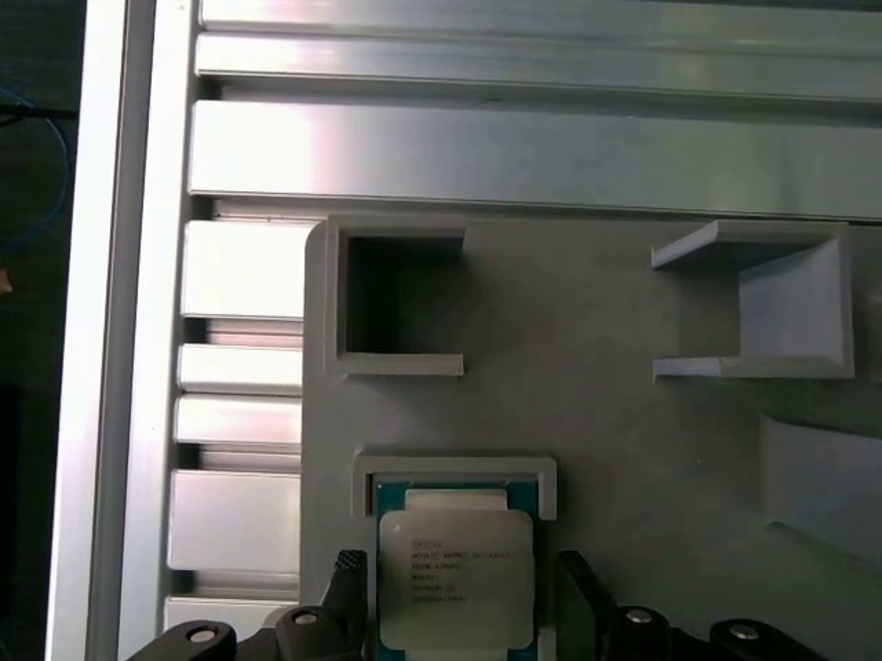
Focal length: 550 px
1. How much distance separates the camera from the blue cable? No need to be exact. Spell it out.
forty-one inches
